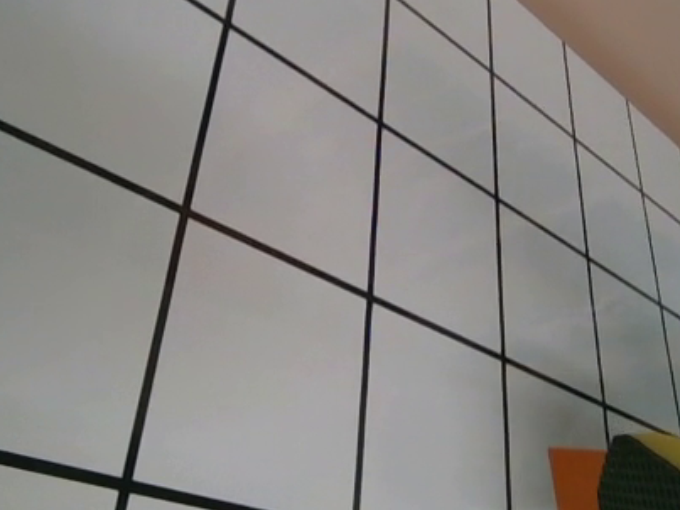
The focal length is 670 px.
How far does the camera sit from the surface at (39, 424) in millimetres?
From the viewpoint of this photo, the surface at (39, 424) is 194 millimeters away.

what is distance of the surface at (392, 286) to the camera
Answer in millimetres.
The surface at (392, 286) appears at a camera distance of 323 millimeters.

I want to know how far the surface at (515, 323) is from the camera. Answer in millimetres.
The camera sees the surface at (515, 323) at a depth of 386 millimeters.

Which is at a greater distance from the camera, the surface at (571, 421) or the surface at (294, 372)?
Between the surface at (571, 421) and the surface at (294, 372), the more distant from the lens is the surface at (571, 421).

